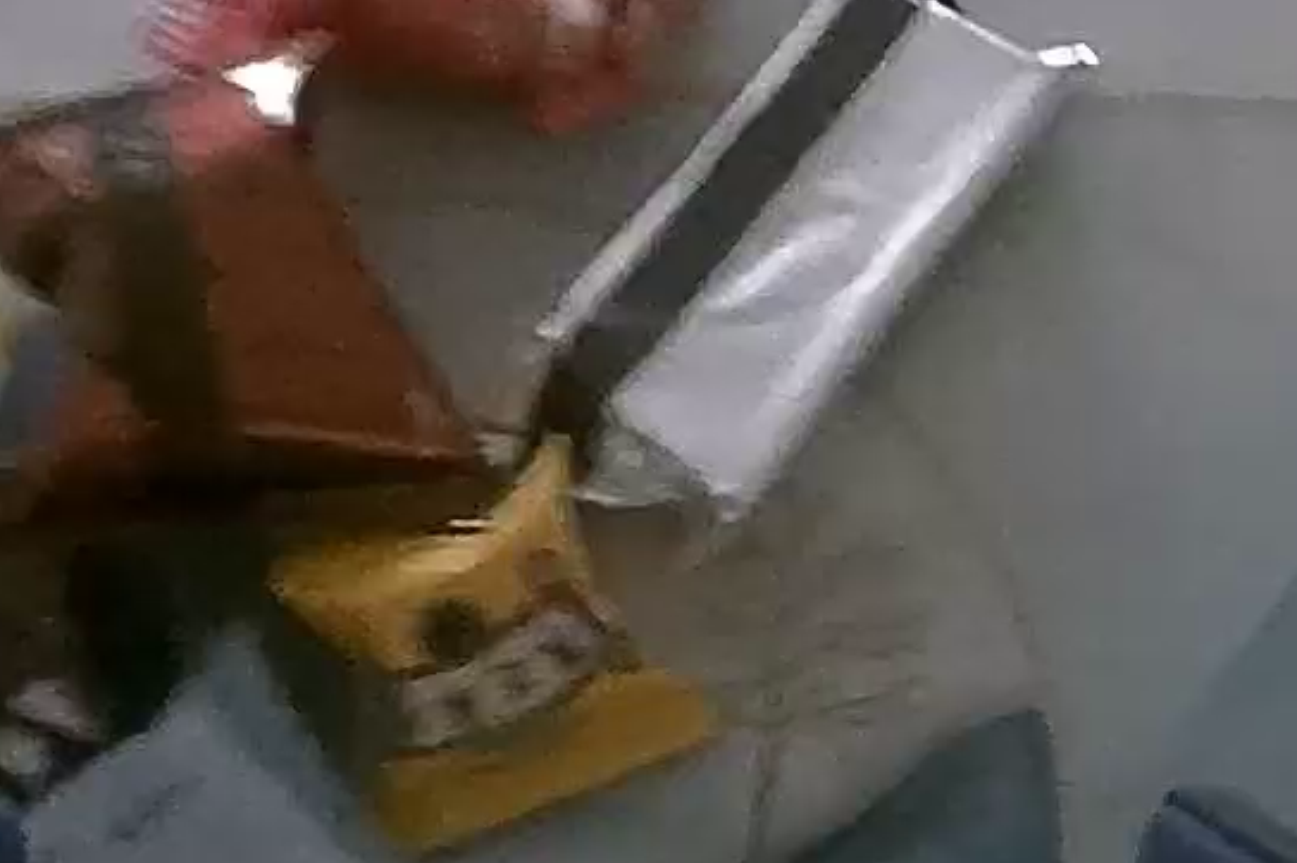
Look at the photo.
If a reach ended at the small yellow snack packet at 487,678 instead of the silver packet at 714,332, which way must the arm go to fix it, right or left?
right
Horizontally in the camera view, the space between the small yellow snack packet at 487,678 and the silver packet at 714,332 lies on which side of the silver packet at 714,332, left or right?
left
